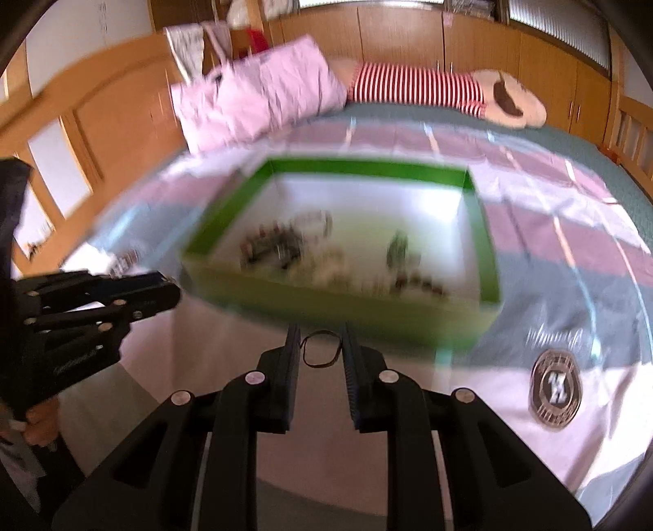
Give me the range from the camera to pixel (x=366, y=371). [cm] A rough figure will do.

Pixel (x=366, y=371) appears at a camera distance of 9 cm.

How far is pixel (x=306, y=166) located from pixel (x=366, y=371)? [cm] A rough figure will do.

The vector from pixel (x=306, y=166) to pixel (x=366, y=371) has a length of 30 cm.

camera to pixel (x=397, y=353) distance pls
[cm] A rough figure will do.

From where the picture was taken, pixel (x=397, y=353) is about 20 cm away.

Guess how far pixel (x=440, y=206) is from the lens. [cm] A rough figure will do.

Pixel (x=440, y=206) is at a depth of 31 cm.

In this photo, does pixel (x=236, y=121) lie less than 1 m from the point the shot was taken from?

yes

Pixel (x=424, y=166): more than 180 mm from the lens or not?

yes

